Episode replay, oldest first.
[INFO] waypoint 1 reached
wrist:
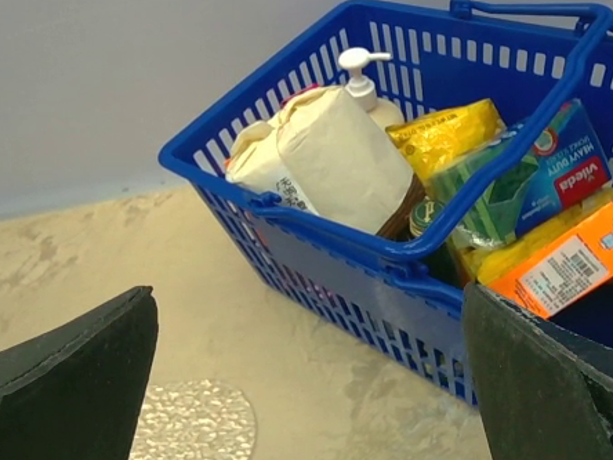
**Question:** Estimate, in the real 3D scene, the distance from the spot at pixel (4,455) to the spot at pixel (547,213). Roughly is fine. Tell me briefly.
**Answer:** Roughly 42 cm.

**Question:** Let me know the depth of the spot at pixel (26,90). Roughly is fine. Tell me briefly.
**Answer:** About 69 cm.

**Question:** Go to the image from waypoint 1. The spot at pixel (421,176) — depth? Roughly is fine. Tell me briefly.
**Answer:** 48 cm or so.

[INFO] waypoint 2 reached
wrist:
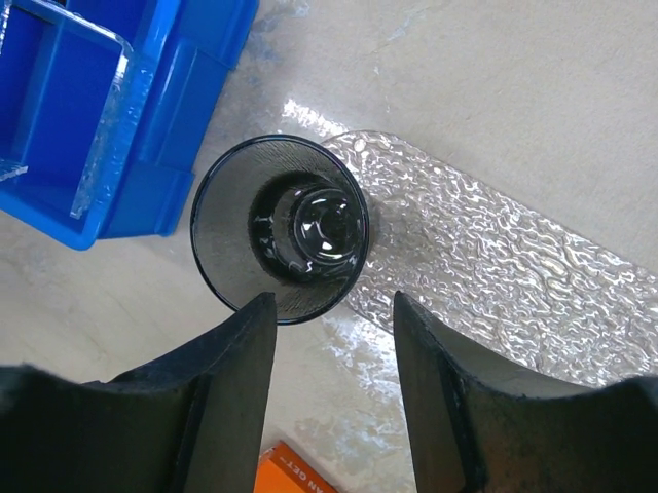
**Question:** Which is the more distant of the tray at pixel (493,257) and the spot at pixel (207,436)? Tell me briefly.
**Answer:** The tray at pixel (493,257) is the more distant one.

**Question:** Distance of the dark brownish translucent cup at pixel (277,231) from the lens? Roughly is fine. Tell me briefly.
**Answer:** Close to 24 cm.

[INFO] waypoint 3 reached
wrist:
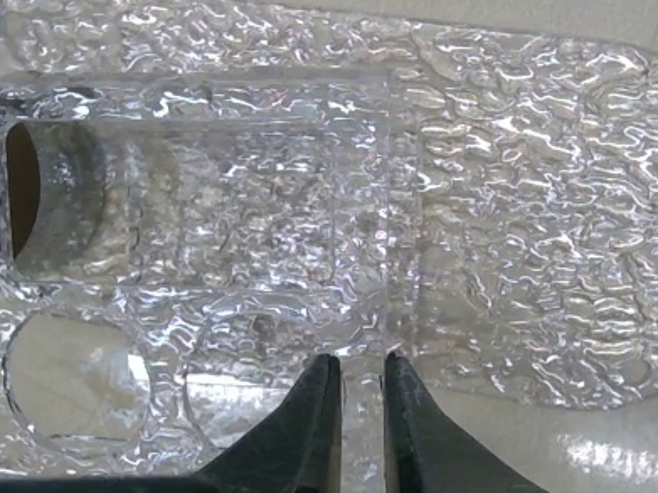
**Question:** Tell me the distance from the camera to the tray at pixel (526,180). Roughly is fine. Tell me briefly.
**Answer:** Approximately 21 cm.

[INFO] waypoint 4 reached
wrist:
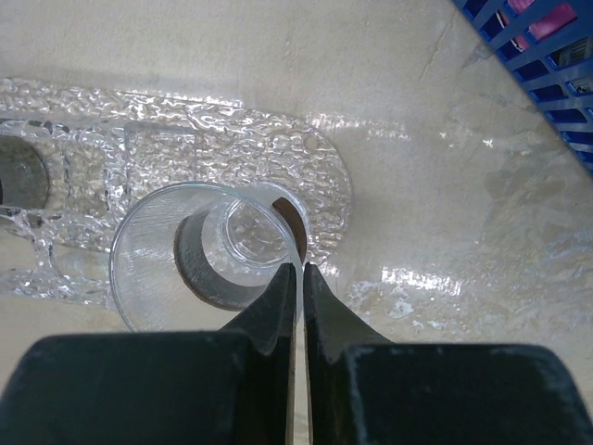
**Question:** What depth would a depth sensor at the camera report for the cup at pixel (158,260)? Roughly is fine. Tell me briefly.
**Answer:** Its depth is about 17 cm.

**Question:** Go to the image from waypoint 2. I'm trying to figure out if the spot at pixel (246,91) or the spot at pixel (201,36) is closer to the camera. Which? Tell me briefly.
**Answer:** The spot at pixel (201,36) is the nearer one.

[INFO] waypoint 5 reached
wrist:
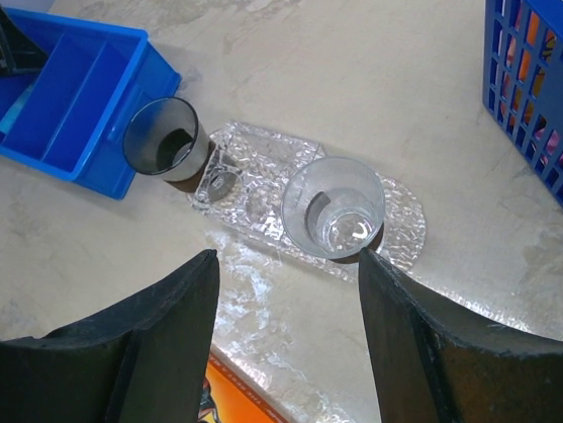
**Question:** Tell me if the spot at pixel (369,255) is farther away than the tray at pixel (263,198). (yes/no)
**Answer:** No.

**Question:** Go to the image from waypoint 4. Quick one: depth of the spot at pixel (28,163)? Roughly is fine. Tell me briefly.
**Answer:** 26 cm from the camera.

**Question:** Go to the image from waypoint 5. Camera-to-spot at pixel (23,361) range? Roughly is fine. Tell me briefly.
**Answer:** Looks like 5 cm.

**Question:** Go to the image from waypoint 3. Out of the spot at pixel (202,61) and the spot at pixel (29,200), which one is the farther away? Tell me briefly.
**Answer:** My answer is the spot at pixel (202,61).

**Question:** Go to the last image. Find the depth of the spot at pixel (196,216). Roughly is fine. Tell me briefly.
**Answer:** Close to 48 cm.

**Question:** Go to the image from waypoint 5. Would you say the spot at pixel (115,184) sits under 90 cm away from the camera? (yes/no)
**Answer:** Yes.

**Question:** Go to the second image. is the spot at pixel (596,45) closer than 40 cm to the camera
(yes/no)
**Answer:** Yes.

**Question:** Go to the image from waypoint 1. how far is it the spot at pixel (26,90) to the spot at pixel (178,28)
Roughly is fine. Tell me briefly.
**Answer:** Around 22 cm, point to point.

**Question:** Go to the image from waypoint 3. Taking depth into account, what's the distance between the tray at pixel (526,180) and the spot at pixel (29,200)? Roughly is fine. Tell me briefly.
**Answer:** Roughly 15 cm.

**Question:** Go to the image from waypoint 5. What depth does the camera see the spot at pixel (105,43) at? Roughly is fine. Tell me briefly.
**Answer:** 52 cm, roughly.

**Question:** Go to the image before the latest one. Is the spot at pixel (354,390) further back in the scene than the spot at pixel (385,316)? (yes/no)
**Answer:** No.

